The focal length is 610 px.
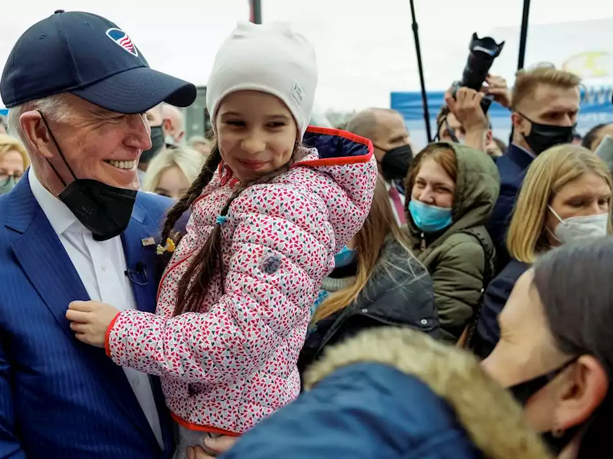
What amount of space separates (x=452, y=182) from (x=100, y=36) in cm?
183

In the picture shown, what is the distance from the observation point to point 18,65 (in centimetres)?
115

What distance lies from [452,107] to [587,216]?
3.55 feet

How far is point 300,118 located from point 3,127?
444cm

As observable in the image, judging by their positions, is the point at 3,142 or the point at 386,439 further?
the point at 3,142

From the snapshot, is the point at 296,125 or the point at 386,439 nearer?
the point at 386,439

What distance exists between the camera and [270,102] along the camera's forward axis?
4.08ft

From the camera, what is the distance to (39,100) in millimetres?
1179

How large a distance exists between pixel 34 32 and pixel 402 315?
4.67ft

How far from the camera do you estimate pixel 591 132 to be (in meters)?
5.18

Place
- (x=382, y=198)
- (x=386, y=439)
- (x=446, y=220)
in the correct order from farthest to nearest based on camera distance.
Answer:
(x=446, y=220)
(x=382, y=198)
(x=386, y=439)

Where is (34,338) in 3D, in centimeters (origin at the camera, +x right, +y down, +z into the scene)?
(-51, 20, 112)

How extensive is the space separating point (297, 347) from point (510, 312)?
27.6 inches

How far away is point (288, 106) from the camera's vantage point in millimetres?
1256

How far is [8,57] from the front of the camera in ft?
3.93

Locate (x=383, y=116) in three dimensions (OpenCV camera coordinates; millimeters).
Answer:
(437, -645, 3497)

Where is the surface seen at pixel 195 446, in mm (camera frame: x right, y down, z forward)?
(-238, 464, 1293)

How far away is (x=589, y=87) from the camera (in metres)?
7.73

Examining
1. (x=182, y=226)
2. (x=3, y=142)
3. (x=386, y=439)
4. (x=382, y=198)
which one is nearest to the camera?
(x=386, y=439)

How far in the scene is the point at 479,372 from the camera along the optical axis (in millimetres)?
636

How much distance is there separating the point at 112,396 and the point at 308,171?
1.97 feet

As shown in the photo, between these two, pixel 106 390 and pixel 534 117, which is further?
pixel 534 117

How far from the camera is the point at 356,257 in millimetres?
2235
